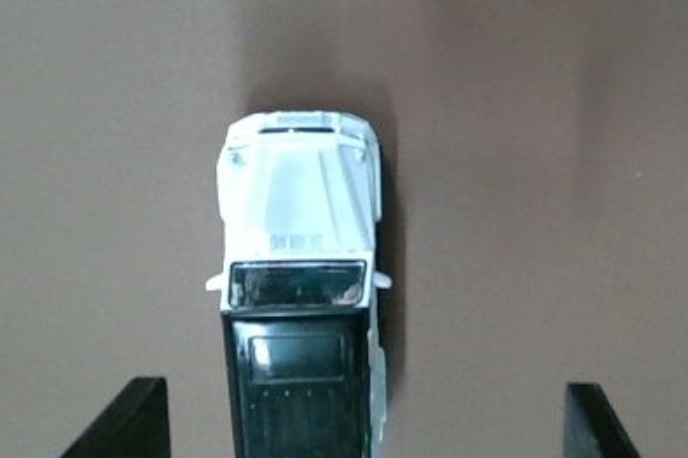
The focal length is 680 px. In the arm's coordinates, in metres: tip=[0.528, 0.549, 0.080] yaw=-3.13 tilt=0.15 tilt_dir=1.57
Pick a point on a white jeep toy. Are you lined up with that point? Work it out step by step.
White jeep toy: pixel (297, 305)
Going straight down, the gripper lands at: (379, 311)
Error right in the picture ≈ -0.023 m
Error up in the picture ≈ 0.006 m
Picture right, in the arm's axes = (cos(yaw), sin(yaw)) = (cos(-3.13), sin(-3.13)) = (-1.000, -0.012)
Picture up, in the arm's axes = (-sin(yaw), cos(yaw)) = (0.012, -1.000)
Move = error right * picture right + error up * picture up = -0.023 * (-1.000, -0.012) + 0.006 * (0.012, -1.000) = (0.023, -0.006) m
Goal = tip + move = (0.528, 0.549) + (0.023, -0.006) = (0.551, 0.543) m
Length of the move = sqrt(0.023^2 + (-0.006)^2) = 0.024 m
Lined up (within 0.02 m)? 0.024 >= 0.02, so no
